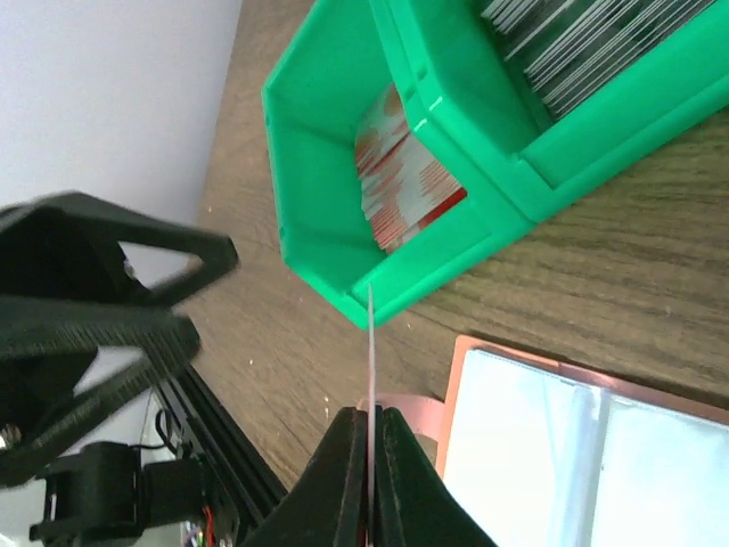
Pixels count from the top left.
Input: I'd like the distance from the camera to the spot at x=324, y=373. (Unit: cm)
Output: 34.4 centimetres
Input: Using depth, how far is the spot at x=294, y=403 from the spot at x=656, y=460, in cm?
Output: 27.3 centimetres
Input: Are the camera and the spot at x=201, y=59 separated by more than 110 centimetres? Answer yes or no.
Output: no
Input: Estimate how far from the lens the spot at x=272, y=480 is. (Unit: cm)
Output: 38.8 centimetres
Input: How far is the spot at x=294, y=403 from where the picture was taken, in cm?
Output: 37.3 centimetres
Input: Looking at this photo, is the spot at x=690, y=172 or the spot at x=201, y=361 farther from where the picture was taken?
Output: the spot at x=201, y=361
